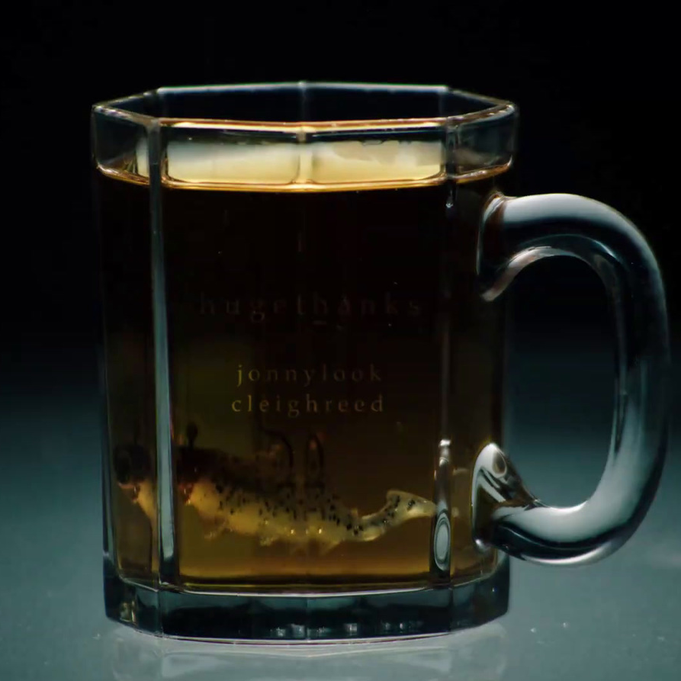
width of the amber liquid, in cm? 7.3 cm
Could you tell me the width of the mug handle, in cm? 3.5 cm
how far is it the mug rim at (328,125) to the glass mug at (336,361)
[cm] 4.3 cm
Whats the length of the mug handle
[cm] 6.7 cm
